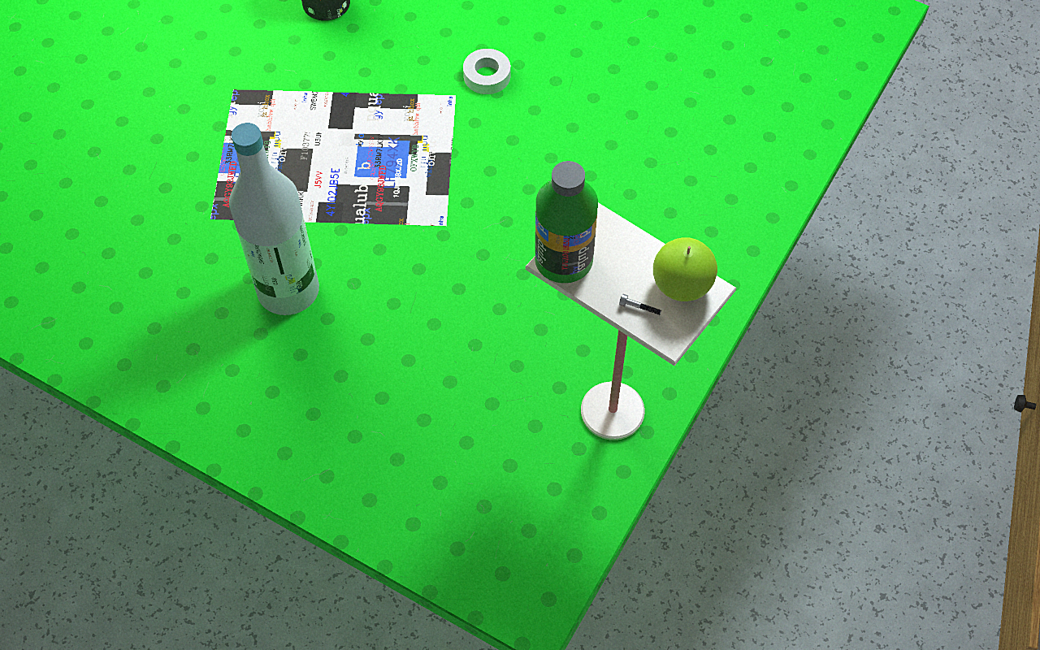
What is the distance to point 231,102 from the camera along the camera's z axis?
5.990 ft

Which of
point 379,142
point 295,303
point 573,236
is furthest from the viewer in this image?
point 379,142

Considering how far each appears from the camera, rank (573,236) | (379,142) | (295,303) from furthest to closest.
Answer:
(379,142), (295,303), (573,236)

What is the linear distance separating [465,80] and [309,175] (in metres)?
0.249

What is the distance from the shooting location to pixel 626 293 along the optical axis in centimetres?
133.3

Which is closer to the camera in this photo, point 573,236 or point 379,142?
point 573,236

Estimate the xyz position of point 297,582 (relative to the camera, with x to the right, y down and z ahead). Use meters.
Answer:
(-0.387, 0.448, 2.400)

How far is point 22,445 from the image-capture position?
253.1 centimetres

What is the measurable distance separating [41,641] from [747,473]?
49.94 inches

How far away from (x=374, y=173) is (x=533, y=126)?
0.714ft

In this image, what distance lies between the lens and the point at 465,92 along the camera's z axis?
183.6 cm

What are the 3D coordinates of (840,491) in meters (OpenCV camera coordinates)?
(0.579, 0.300, 2.488)

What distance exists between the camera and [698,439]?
8.333ft

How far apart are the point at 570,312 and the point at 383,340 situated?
22.7 cm

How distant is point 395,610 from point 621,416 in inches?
37.02

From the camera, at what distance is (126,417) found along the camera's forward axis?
62.66 inches

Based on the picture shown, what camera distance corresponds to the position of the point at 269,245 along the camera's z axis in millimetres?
1531

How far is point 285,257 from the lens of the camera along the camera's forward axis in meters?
1.560

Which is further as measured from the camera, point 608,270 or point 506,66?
point 506,66

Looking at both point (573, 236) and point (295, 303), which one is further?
point (295, 303)

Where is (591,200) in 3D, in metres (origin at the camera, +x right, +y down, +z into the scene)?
(0.065, -0.114, 1.258)

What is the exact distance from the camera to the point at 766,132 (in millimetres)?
1803

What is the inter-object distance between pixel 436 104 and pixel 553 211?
620 millimetres
